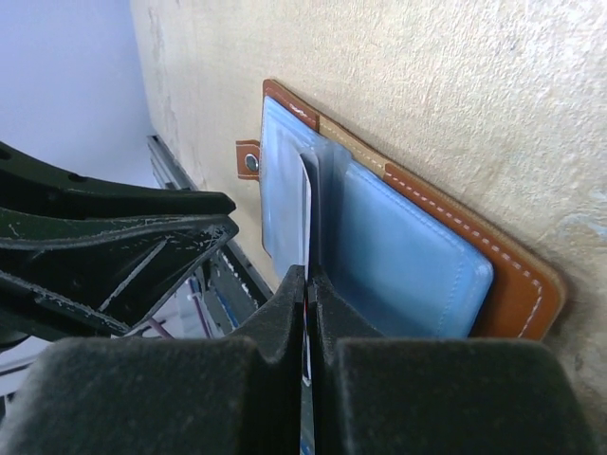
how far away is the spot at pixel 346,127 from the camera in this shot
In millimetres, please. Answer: Maybe 135 millimetres.
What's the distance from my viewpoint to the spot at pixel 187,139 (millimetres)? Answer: Roughly 394 millimetres.
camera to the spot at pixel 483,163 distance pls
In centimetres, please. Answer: 8.9 centimetres.
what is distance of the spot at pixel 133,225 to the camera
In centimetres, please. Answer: Somewhere near 17.7 centimetres.
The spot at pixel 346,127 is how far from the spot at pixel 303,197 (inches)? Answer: About 1.3 inches.
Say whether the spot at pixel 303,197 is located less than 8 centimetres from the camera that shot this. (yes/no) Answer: no
